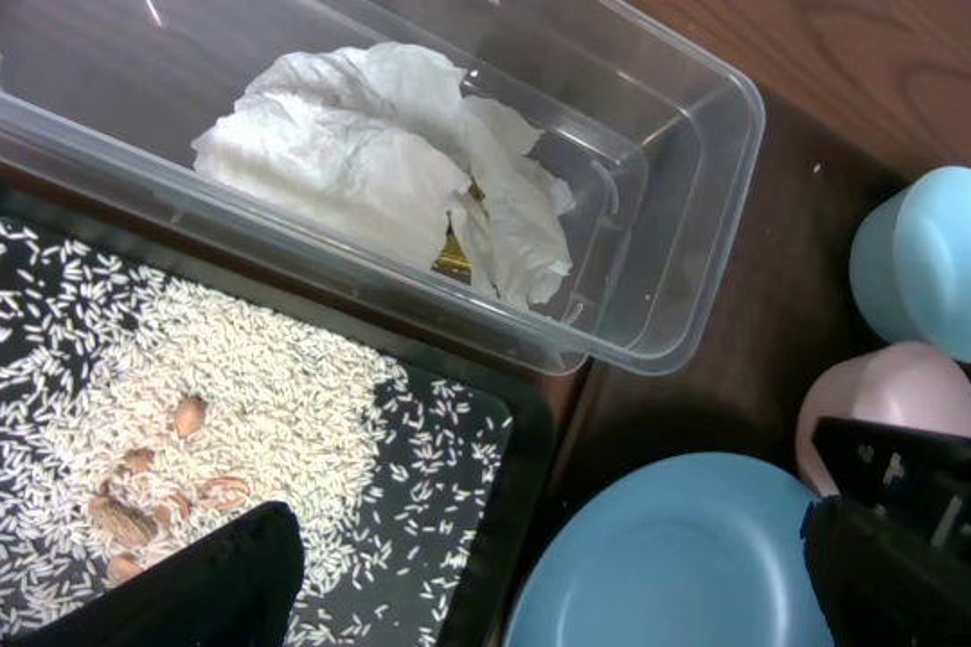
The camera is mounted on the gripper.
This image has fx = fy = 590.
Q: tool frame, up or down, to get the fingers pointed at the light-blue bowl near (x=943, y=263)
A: down
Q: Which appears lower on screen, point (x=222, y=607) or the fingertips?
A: point (x=222, y=607)
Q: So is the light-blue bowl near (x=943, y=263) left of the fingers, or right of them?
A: right
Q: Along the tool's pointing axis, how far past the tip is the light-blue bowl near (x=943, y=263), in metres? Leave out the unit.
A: 0.299
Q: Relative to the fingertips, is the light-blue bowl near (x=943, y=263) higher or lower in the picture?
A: higher
